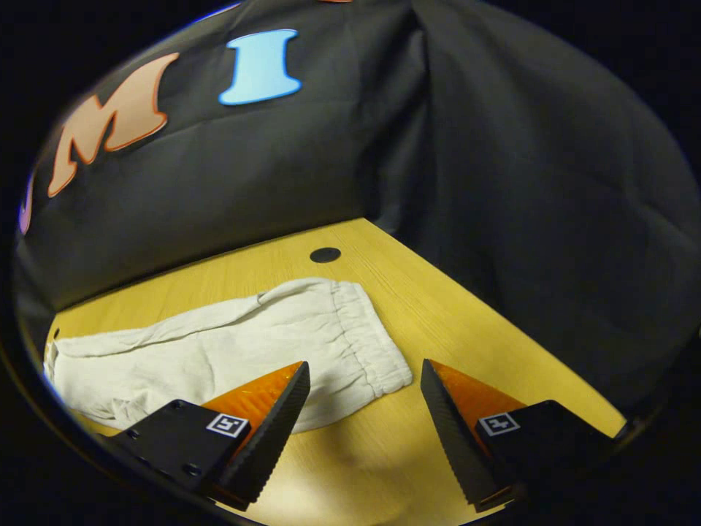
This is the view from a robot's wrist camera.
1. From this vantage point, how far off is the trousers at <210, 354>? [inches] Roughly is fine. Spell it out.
Seven inches
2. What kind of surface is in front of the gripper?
A light wooden tabletop
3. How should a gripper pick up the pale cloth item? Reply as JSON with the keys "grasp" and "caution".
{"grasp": "pinch a fold or the gathered edge between the jaws", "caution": "lift slowly so the fabric does not slip or snag"}
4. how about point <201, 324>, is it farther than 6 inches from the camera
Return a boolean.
True
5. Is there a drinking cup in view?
No, there is no drinking cup in view.
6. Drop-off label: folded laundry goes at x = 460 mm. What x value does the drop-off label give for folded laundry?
460 mm
